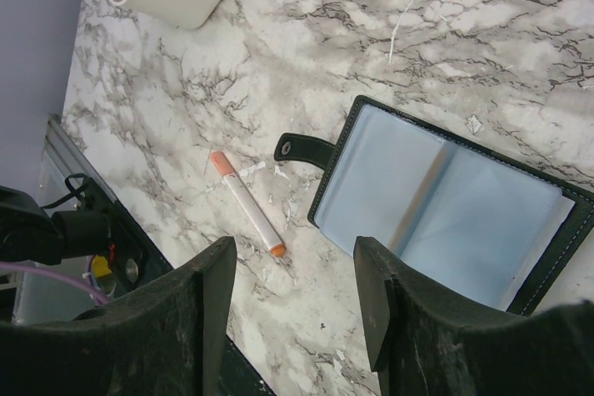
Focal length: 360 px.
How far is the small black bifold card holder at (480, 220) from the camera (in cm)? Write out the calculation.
Real span ~ 18.2 cm
Edge pixels: (278, 141), (566, 264)
Span in the image = sqrt((566 - 278)**2 + (264 - 141)**2) = 313 px
Distance from the camera = focal length * real span / span in the image = 360 * 18.2 / 313 = 20.9 cm
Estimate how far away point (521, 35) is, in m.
0.196
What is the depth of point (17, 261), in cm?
40.0
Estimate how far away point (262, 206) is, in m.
0.322
